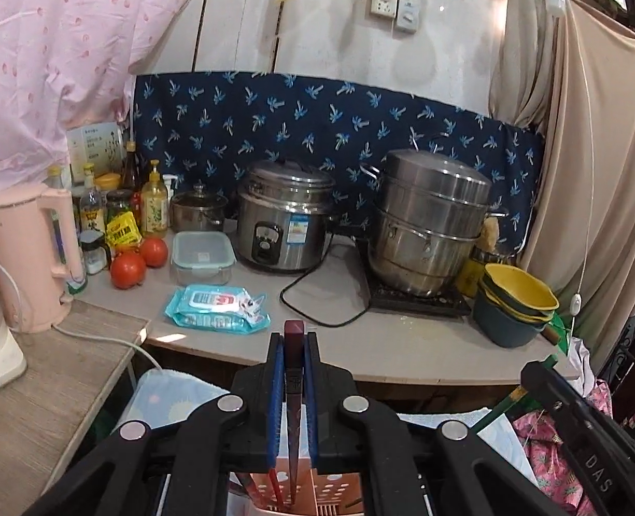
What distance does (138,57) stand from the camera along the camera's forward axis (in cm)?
74.7

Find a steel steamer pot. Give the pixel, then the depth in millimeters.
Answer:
(430, 223), 667 millimeters

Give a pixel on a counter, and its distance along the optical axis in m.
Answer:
(396, 337), 0.671 m

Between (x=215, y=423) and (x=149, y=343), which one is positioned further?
(x=149, y=343)

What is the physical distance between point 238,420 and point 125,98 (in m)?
1.13

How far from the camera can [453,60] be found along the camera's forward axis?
92.1cm

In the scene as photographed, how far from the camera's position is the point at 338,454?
0.213ft

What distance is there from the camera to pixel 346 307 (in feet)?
2.44

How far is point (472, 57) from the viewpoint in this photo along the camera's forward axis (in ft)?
2.99

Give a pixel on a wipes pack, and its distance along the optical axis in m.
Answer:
(217, 311), 0.568 m

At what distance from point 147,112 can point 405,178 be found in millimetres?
858

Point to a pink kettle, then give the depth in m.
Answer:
[31,254], 0.355 m

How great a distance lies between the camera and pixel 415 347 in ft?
2.12

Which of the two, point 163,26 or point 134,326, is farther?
point 163,26

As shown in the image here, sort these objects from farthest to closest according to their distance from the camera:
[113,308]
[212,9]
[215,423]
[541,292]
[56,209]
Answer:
[212,9] > [541,292] > [113,308] > [56,209] > [215,423]

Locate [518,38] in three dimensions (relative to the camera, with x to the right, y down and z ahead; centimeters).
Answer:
(75.1, -78.8, 77.4)

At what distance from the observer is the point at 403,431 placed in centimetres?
6.7

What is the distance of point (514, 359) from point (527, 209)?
552mm

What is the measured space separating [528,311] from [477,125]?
63.6 cm

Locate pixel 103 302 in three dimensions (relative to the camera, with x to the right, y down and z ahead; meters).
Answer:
(-0.450, 0.095, 0.560)

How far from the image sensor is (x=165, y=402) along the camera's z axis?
41.5 cm

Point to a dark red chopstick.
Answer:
(294, 389)

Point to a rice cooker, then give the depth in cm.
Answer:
(285,218), 74.1 cm
